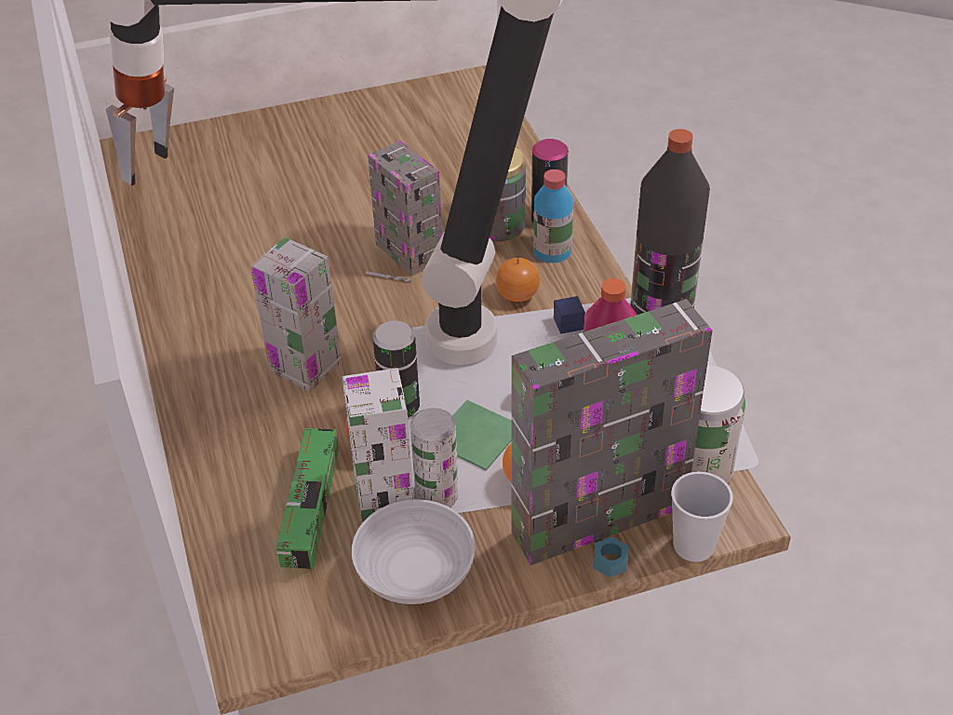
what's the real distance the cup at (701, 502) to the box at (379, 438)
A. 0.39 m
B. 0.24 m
A.
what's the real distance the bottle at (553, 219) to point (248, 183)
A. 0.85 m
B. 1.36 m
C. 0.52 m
C.
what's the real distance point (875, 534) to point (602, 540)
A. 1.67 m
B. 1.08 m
B.
